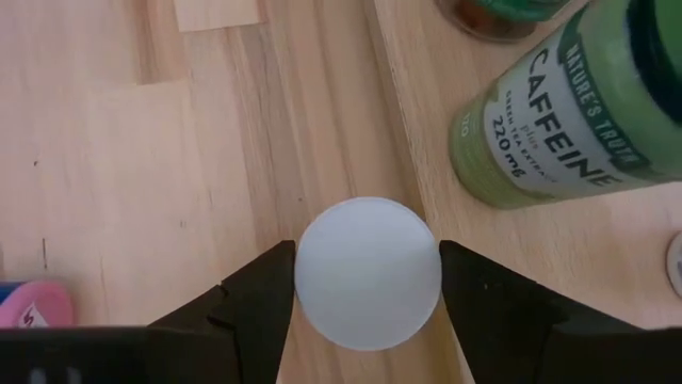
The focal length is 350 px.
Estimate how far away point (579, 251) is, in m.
0.14
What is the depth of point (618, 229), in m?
0.14
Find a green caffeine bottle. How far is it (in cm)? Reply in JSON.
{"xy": [575, 107], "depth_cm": 7.8}
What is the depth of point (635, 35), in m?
0.07
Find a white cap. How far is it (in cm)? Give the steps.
Position in the image: (368, 271)
Opposite edges: (368, 196), (368, 350)
Size in the image = 350 − 196 = 154 px
Real size ≈ 4.4 cm
Distance = focal length × real size / size in the image = 350 × 4.4 / 154 = 10.0 cm
